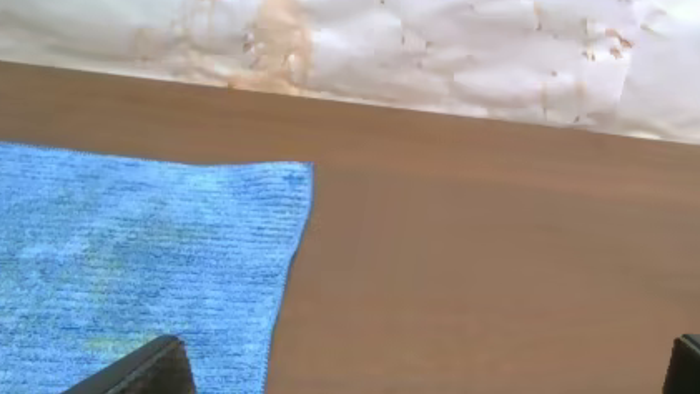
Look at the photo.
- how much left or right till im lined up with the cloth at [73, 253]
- 0.241 m to the left
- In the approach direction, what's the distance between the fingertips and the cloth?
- around 0.207 m
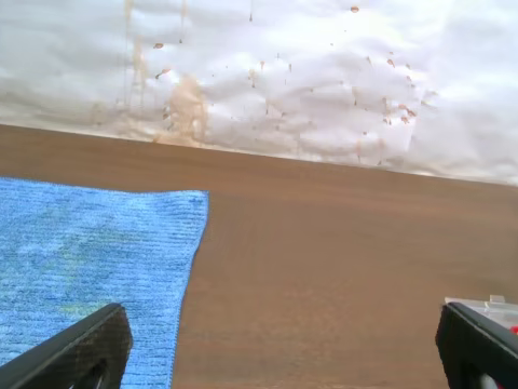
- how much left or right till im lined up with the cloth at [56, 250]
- 0.238 m to the left
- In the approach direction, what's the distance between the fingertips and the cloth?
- around 0.208 m
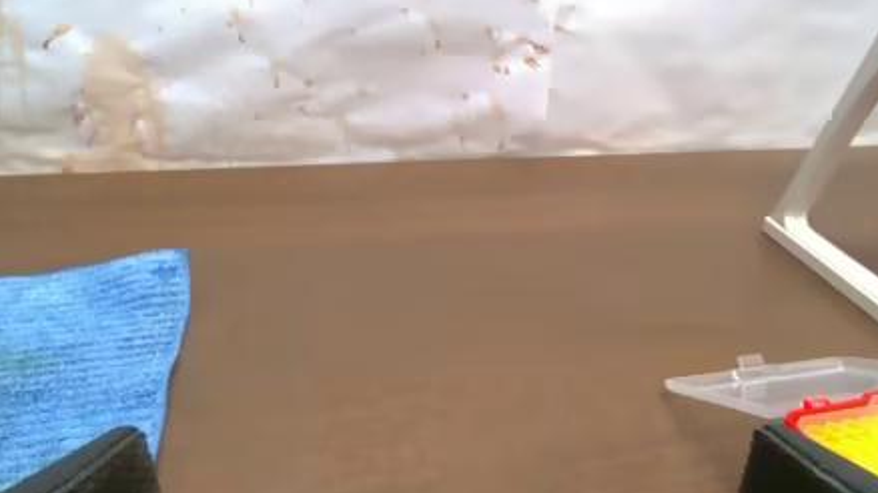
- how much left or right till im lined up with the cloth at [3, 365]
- 0.255 m to the left
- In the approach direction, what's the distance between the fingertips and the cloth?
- around 0.202 m
